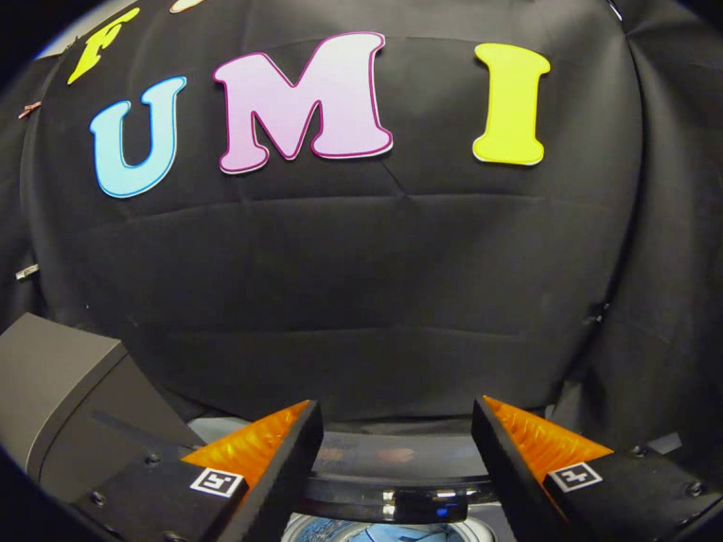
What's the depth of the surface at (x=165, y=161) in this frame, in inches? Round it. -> 21 inches
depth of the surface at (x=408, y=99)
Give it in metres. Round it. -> 0.47 metres
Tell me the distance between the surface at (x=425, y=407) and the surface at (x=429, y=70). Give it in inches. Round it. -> 37 inches
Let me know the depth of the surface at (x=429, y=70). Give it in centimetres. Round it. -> 44 centimetres
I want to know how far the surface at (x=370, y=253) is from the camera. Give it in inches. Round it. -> 24 inches
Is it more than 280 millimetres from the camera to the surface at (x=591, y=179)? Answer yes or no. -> yes
